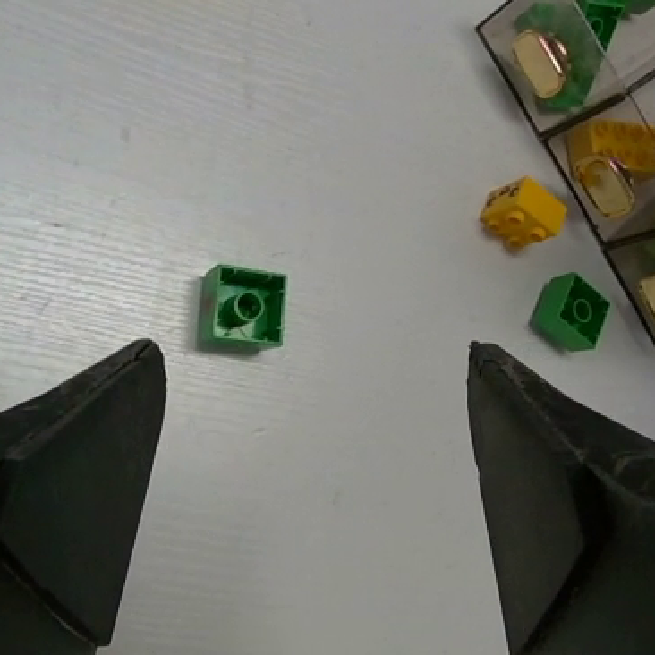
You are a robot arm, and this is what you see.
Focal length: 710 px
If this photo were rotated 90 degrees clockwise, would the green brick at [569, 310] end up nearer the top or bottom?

bottom

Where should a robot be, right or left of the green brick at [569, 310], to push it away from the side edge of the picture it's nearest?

right

